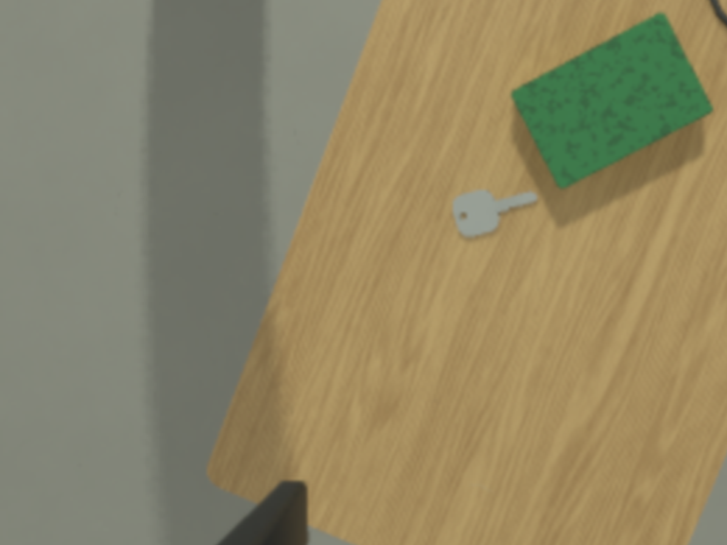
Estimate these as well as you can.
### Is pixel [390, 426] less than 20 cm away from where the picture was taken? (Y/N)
N

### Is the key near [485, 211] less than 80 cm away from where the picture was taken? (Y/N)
Y

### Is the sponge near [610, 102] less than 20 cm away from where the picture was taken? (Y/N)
N

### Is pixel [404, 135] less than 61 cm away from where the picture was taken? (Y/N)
Y

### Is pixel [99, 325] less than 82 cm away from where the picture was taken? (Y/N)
Y

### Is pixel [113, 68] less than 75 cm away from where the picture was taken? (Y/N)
Y

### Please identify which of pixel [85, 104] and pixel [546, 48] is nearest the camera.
pixel [546, 48]

